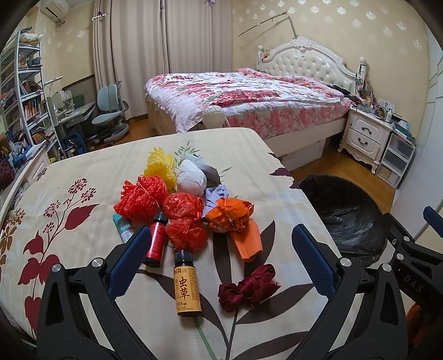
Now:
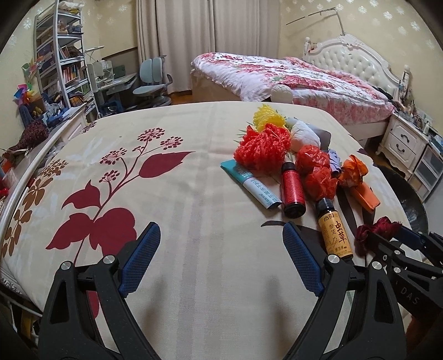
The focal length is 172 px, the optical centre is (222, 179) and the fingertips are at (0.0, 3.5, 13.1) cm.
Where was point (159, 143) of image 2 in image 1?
[81, 195]
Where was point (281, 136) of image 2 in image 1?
[150, 187]
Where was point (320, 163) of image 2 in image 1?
[176, 215]
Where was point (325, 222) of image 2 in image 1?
[174, 276]
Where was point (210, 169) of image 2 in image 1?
[105, 221]
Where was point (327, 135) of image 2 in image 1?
[213, 171]
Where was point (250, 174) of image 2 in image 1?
[128, 226]
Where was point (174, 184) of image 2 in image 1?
[82, 236]
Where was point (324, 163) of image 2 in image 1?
[182, 214]
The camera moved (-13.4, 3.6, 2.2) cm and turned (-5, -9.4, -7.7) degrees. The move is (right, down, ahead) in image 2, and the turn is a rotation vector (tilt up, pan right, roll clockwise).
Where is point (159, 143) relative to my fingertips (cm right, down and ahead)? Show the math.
Match in image 1: (81, 195)
Lens distortion: too large to triangulate
Estimated depth ≈ 28.2 cm
Right of the camera ≈ -10.9 cm
Down from the camera ≈ -6.3 cm
From the fingertips = (right, down, depth) − fingertips = (-10.9, -6.3, 28.2) − (0.0, 3.5, 13.1) = (-10.9, -9.8, 15.1) cm
Is that point where the fingertips would close? no
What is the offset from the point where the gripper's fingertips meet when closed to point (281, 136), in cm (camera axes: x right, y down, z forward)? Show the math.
Match in image 1: (150, 187)
Lens distortion: too large to triangulate
Estimated depth ≈ 20.4 cm
Right of the camera ≈ 7.6 cm
Down from the camera ≈ -5.5 cm
From the fingertips = (right, down, depth) − fingertips = (7.6, -5.5, 20.4) − (0.0, 3.5, 13.1) = (7.6, -9.0, 7.3) cm
Is that point where the fingertips would close? no
